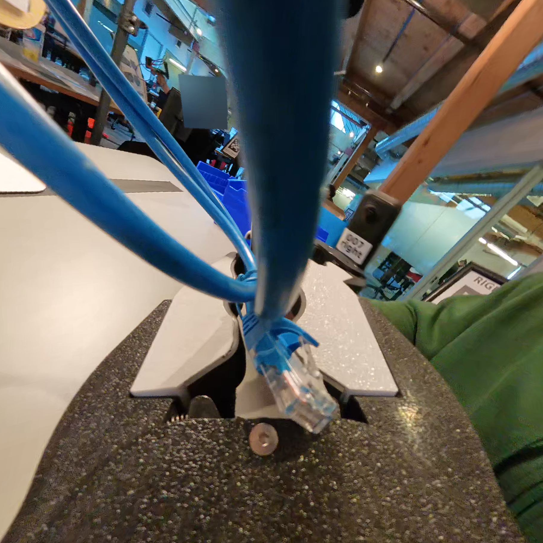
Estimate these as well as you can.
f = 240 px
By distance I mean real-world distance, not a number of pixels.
how far away is pixel [481, 176] from pixel [225, 140]
Roughly is fine.
Estimated: 4.3 meters.

I'd like the distance from the camera to pixel [152, 33]. Roughly is fine.
5.0 meters from the camera.

What's the distance to pixel [426, 210] from the camera position? Roughly is fine.
Depth: 4.1 meters.

I'd like the distance from the camera to pixel [225, 140]. Roughly is fine.
That's 3.3 meters.

in the picture how much farther away pixel [84, 132] is than pixel [309, 202]
Roughly is fine.
It's 2.0 meters farther away.

distance from camera to pixel [481, 176]? Roughly is fine.
4.3 meters from the camera.

What's the camera's distance to pixel [157, 7]? Roughly is fine.
Depth: 4.8 meters.

